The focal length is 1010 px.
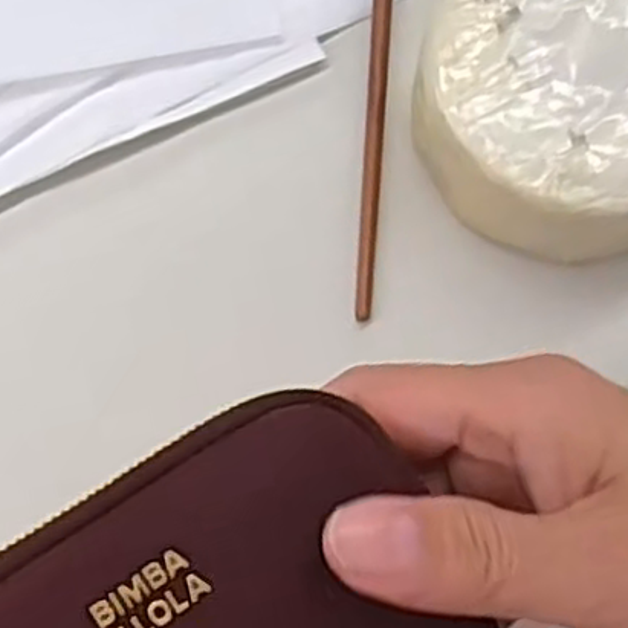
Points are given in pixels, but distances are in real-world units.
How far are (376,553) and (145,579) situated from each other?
0.146 feet

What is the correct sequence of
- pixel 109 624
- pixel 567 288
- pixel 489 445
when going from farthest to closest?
pixel 567 288 → pixel 489 445 → pixel 109 624

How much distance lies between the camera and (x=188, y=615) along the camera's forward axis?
19.2 centimetres

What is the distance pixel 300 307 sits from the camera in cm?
32.1

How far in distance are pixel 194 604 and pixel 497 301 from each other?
0.515 ft

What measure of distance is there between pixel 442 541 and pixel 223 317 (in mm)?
150

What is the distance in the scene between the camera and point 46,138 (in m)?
0.325

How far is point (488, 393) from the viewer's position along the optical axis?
21.4 centimetres

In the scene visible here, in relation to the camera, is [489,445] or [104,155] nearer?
[489,445]

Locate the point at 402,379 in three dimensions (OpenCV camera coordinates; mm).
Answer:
(20, 15, 226)

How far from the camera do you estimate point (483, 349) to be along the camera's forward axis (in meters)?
0.313

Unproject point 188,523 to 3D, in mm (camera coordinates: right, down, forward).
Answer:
(-25, 41, 198)

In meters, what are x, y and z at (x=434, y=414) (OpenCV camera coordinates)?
(0.026, 0.021, 0.217)

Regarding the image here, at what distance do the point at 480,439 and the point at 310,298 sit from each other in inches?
4.59

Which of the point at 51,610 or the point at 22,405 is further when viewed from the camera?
the point at 22,405

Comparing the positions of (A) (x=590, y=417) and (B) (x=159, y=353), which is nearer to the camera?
(A) (x=590, y=417)

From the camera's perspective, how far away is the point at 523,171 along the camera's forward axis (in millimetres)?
294

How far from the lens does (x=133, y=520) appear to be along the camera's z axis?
0.651 feet

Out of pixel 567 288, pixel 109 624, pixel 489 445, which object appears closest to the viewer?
pixel 109 624

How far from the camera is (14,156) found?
1.059ft

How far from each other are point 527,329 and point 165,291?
11.6cm

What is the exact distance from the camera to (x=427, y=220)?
0.327m

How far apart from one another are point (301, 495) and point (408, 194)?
15.3 cm
